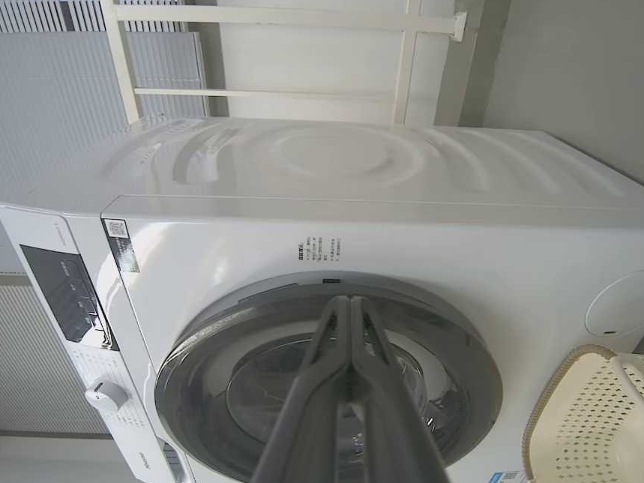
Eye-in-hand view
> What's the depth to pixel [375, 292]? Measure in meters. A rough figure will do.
0.36 m or so.
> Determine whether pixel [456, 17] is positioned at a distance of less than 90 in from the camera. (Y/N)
Y
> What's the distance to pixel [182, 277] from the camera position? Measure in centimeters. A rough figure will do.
39 cm.
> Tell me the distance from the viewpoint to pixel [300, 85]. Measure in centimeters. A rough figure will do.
The depth is 101 cm.
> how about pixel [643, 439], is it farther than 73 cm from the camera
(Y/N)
N
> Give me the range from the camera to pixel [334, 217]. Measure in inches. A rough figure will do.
It's 14 in away.
